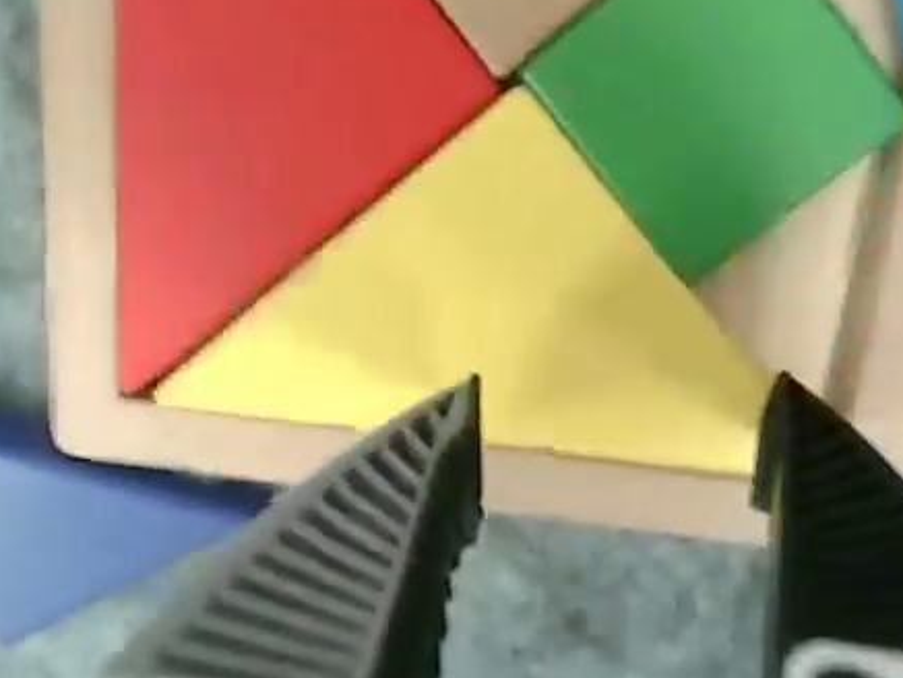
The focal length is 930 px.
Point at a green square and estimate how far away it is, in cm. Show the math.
Pixel: (711, 110)
Edge pixels: (601, 182), (828, 0)
Span in the image = sqrt((828 - 601)^2 + (182 - 0)^2) = 291 px
True span: about 3.7 cm
Depth = focal length * true span / span in the image = 930 * 3.7 / 291 = 11.8 cm
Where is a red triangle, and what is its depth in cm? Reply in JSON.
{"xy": [259, 69], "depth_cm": 12.4}
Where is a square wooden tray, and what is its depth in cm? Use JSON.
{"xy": [81, 172], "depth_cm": 12.8}
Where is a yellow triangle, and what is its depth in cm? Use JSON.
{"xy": [507, 296], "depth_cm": 13.1}
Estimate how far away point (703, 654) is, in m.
0.148
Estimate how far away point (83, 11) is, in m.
0.122
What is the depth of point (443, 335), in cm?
13.3
